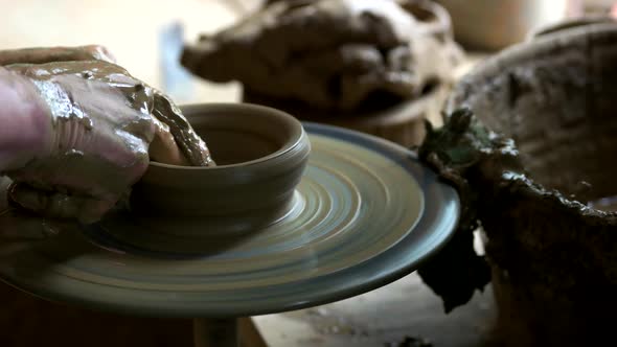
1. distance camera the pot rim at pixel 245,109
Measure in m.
0.904 m
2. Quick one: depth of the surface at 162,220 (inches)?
32.5 in
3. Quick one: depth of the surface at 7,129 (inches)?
27.9 in
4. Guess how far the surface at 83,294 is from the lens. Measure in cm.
74.8 cm
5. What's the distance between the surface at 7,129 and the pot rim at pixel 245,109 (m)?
0.237 m
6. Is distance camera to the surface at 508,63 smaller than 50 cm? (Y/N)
N
